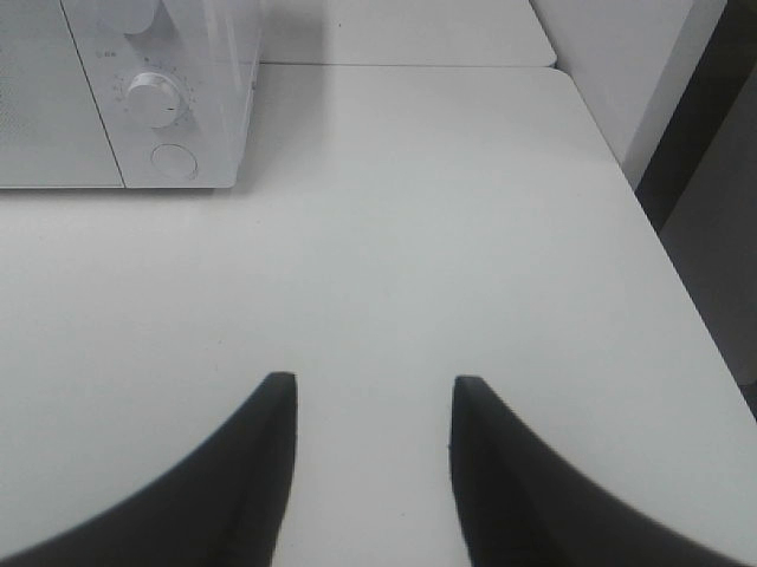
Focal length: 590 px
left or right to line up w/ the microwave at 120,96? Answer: left
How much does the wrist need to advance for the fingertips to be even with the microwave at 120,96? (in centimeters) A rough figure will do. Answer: 36 cm
